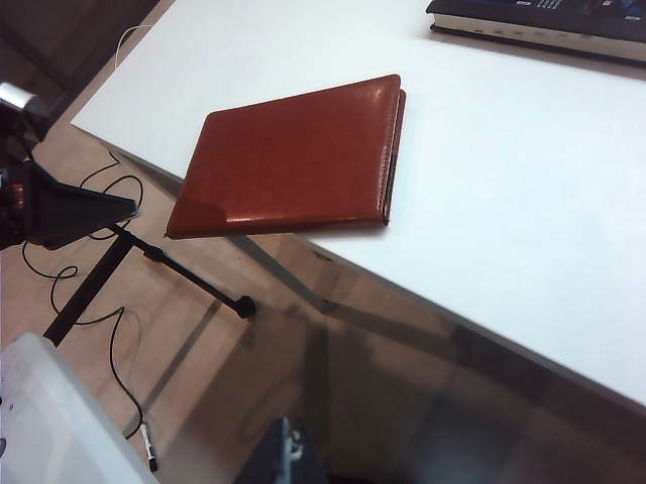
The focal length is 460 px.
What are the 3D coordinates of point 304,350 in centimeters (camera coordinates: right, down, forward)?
(-6.4, 28.8, 120.4)

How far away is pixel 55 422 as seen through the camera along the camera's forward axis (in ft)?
1.39

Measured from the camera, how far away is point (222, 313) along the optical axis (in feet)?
4.54

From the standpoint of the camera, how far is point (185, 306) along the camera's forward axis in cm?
146.5

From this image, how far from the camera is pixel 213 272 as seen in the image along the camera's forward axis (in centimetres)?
148.0

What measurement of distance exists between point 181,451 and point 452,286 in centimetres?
114.4

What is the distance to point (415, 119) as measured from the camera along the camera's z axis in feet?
1.31

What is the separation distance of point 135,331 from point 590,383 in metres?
1.48

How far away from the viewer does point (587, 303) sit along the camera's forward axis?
0.27 meters

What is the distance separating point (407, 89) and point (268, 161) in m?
0.14

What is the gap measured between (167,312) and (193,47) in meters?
1.04

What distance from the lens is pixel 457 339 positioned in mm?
1047

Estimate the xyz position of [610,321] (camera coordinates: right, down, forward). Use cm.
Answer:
(16.1, 4.6, 26.5)

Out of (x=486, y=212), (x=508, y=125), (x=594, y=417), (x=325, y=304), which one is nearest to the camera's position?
(x=486, y=212)

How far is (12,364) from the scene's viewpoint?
49.0 cm

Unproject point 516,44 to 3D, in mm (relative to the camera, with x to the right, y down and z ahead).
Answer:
(159, -166, 391)

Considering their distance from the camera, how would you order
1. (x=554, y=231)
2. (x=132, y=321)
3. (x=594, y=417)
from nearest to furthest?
1. (x=554, y=231)
2. (x=594, y=417)
3. (x=132, y=321)

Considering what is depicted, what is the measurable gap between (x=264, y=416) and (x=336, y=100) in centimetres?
95.4

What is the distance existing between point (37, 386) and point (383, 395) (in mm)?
763

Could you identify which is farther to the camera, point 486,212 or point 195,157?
point 195,157

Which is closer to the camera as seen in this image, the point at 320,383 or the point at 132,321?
the point at 320,383

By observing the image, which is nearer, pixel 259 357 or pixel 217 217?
pixel 217 217

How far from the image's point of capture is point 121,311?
5.173 ft
